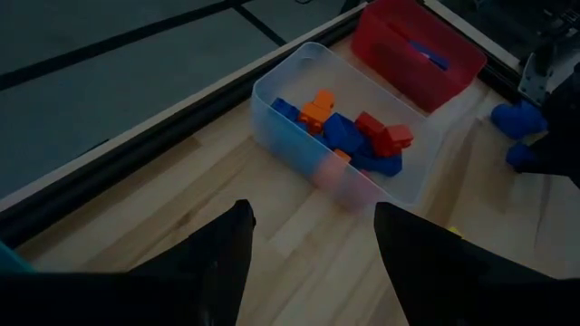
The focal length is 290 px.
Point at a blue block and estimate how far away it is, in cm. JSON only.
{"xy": [343, 136], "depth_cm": 30.2}
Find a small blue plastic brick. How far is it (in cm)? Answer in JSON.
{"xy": [518, 119], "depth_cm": 46.8}
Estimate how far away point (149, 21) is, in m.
1.552
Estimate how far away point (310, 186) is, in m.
0.314
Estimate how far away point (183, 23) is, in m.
1.611
